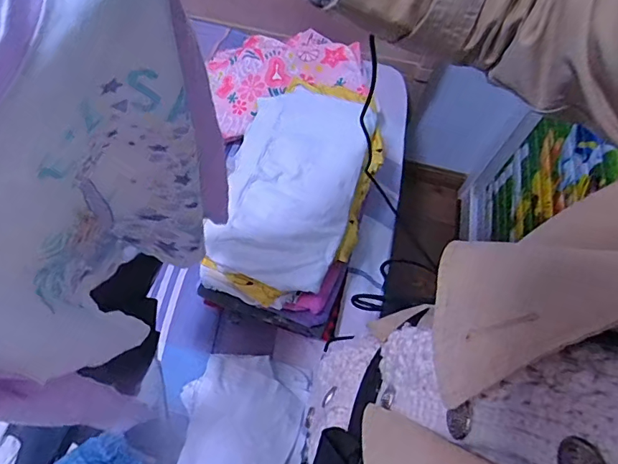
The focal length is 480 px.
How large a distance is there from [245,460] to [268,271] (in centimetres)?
26.6

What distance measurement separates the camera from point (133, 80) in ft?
0.93

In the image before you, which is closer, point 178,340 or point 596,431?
point 596,431

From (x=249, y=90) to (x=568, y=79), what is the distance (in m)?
0.75

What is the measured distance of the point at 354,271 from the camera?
0.92 meters

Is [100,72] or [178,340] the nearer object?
[100,72]

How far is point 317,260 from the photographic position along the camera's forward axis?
71.2 cm

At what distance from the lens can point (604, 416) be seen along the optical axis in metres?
0.20

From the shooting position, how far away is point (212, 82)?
100.5 cm

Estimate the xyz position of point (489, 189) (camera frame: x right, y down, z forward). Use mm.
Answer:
(545, -129, 1467)

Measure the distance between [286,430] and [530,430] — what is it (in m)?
0.54

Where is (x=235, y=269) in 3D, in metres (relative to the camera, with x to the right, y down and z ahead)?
(-0.106, 0.053, 0.682)

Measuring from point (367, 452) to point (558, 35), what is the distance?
11.07 inches

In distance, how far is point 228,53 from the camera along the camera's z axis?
3.402 ft

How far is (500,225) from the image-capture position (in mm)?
1329

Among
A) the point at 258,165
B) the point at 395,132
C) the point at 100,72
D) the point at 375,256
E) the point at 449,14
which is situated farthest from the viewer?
the point at 395,132

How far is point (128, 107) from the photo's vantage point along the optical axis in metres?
0.30

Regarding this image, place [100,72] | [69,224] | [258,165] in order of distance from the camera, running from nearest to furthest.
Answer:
[100,72] → [69,224] → [258,165]

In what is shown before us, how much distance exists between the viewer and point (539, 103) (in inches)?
12.92

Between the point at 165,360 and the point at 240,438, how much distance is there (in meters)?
0.19

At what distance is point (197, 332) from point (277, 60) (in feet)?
1.84

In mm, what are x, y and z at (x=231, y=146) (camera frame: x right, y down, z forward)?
(-168, -185, 1008)

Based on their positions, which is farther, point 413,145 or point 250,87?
point 413,145
